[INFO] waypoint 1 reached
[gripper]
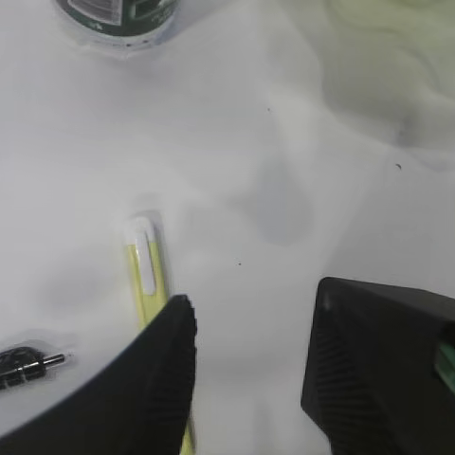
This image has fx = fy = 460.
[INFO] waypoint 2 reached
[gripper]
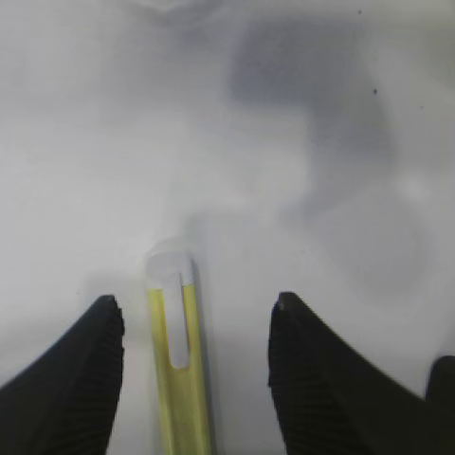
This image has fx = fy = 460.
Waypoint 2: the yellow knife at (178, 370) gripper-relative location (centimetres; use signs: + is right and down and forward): -0.5, +3.5, +1.5
